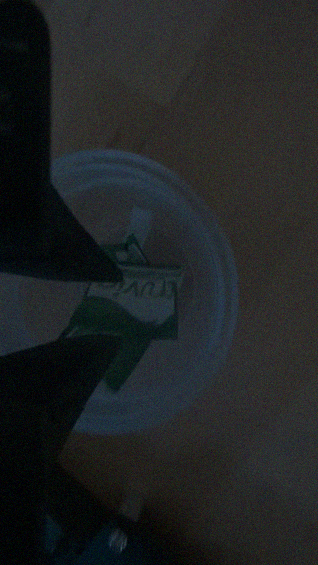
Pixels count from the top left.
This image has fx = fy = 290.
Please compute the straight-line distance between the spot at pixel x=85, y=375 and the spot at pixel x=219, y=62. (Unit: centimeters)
Roughly 15.9 cm.
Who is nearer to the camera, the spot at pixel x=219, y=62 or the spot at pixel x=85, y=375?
The spot at pixel x=85, y=375.
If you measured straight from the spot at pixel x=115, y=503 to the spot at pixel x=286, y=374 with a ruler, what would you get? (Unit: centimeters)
Roughly 12.4 cm.
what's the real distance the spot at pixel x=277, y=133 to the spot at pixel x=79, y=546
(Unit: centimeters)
Roughly 22.8 cm.
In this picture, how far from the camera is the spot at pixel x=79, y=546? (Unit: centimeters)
Roughly 14.5 cm.
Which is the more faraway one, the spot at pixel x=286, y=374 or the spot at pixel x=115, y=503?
The spot at pixel x=115, y=503.
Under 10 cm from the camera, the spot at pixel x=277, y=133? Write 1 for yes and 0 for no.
0
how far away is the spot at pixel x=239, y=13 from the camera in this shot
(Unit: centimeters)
Roughly 14.0 cm.
